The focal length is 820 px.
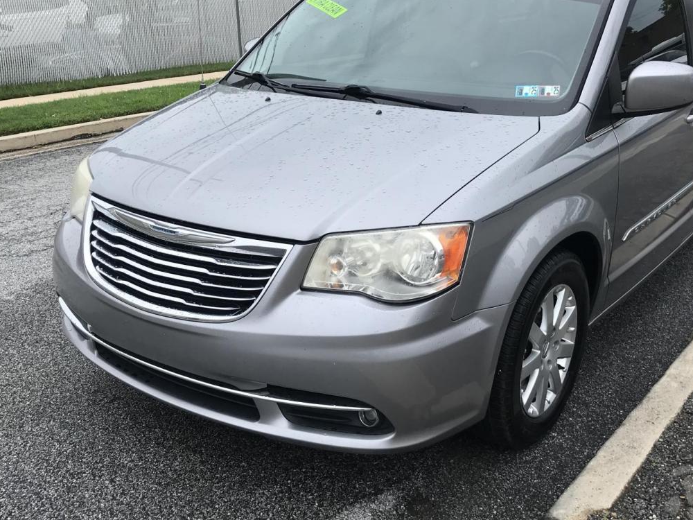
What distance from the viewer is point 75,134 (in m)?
10.0

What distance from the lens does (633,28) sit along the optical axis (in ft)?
11.6

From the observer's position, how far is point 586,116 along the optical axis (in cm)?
314

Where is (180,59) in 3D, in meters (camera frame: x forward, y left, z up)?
(16.84, 3.42, 4.13)

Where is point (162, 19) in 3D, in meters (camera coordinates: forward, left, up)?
(16.27, 3.67, 4.79)

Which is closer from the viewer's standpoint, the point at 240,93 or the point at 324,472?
the point at 324,472

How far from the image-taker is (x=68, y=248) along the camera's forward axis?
10.4ft

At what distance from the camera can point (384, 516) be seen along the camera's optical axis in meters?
2.79

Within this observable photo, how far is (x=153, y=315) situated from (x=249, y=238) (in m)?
0.44

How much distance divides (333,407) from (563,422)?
4.04 ft

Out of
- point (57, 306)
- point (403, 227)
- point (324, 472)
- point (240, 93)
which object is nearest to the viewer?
point (403, 227)

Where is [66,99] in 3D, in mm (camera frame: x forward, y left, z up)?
(12180, 4160, 2385)

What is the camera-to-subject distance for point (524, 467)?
9.98ft

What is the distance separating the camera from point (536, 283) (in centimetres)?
282

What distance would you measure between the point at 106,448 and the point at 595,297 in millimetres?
2060

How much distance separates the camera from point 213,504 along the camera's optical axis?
2849 millimetres

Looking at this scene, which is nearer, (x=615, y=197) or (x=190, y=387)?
(x=190, y=387)

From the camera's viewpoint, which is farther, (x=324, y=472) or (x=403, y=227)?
(x=324, y=472)

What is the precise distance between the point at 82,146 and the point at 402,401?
7863 millimetres

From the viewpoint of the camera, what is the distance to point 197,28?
17.0 m

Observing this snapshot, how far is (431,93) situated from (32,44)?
1262 cm

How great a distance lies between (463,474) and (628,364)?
1261mm

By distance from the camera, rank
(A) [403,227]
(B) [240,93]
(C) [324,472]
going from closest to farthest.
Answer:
(A) [403,227] → (C) [324,472] → (B) [240,93]
